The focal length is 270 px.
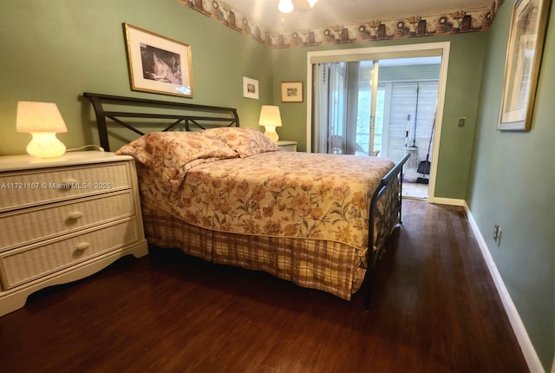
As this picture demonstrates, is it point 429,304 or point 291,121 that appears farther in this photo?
point 291,121

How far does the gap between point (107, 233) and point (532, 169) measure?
2591mm

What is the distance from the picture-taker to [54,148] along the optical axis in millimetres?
1690

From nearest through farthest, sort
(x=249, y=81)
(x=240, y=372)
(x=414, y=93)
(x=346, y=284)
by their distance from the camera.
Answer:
(x=240, y=372) < (x=346, y=284) < (x=249, y=81) < (x=414, y=93)

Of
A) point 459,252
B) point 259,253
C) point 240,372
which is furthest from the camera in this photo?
point 459,252

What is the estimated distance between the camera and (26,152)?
1.86 m

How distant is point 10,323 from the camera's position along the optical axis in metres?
1.43

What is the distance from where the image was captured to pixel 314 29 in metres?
4.01

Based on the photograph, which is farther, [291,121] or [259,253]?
[291,121]

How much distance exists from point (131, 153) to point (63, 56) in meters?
0.82

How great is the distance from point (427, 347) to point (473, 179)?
8.49 feet

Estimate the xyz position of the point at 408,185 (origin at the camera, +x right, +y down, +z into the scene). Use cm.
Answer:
(249, -2, 518)

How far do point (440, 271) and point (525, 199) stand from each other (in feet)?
2.50

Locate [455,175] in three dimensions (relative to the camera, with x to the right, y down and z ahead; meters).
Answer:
(2.41, -0.15, 3.66)

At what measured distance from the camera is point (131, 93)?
239 centimetres

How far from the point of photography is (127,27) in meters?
2.27

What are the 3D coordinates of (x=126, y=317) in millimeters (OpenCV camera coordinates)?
(-828, 719, 1485)

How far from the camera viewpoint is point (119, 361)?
121cm

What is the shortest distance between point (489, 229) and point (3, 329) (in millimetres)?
3215

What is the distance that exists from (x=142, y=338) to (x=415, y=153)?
225 inches

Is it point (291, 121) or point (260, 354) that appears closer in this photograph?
point (260, 354)

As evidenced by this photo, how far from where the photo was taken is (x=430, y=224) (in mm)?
2947

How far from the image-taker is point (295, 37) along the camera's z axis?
4.16m
